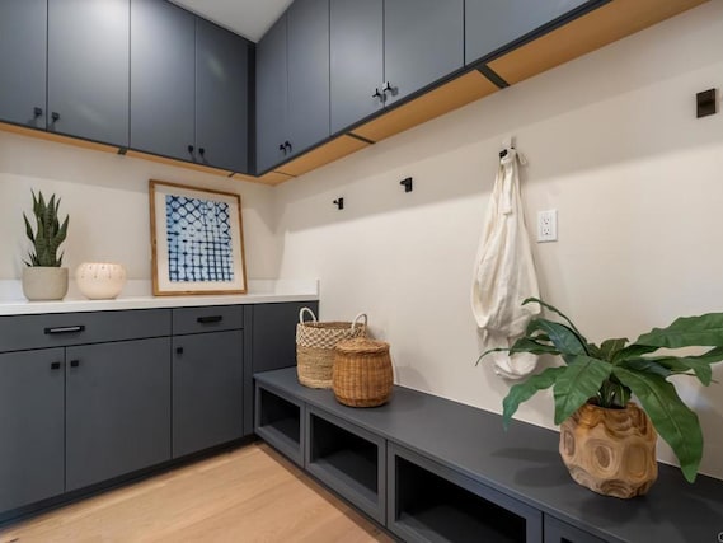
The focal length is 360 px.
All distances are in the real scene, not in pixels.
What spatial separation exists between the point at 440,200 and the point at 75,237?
2059 mm

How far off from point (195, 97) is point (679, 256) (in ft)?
8.17

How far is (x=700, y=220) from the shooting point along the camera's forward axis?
1.09 m

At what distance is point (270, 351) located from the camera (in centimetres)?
225

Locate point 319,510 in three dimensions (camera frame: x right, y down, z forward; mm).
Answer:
(-185, 1046, 1570)

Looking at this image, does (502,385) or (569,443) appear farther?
(502,385)

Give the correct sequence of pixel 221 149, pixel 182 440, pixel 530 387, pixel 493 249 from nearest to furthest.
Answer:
pixel 530 387 → pixel 493 249 → pixel 182 440 → pixel 221 149

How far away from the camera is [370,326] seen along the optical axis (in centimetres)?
211

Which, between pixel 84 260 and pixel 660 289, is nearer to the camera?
pixel 660 289

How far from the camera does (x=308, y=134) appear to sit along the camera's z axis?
2.02 m

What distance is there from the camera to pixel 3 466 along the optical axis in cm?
143

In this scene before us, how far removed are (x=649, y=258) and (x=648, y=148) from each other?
0.36 metres

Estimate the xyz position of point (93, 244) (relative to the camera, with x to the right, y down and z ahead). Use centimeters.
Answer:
(-159, -16, 211)

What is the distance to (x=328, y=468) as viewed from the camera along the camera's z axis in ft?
5.44

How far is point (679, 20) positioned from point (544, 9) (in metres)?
0.42

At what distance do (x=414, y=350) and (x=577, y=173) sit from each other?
3.49 ft

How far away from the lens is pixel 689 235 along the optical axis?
1.11 meters

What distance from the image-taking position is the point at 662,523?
869 mm

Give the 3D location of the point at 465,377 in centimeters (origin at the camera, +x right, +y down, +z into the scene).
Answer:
(47, 48, 164)

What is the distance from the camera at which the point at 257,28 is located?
2372mm

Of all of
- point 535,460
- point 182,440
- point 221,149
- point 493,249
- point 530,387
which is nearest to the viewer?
point 530,387

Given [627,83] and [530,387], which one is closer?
[530,387]

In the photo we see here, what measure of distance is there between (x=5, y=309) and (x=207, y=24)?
1.95 m
